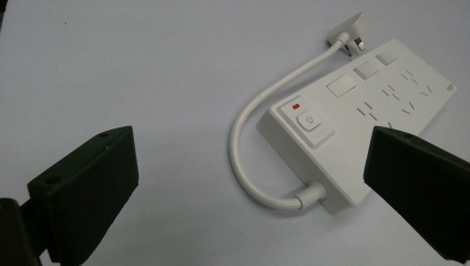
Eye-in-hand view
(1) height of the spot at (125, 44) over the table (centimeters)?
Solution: 0.0 centimetres
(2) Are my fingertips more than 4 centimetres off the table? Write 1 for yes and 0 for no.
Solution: 1
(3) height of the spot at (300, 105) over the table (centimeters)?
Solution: 2.6 centimetres
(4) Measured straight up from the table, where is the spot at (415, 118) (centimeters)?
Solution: 2.5 centimetres
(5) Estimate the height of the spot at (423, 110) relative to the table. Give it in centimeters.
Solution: 2.5 centimetres
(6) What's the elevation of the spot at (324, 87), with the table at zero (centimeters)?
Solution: 2.5 centimetres
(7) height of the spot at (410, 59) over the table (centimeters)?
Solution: 2.5 centimetres
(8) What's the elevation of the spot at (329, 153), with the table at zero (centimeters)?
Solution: 2.4 centimetres
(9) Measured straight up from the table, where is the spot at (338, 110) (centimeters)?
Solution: 2.4 centimetres
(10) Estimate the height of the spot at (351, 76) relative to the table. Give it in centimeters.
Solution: 2.4 centimetres
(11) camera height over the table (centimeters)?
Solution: 14.9 centimetres
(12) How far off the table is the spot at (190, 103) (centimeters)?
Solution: 0.0 centimetres
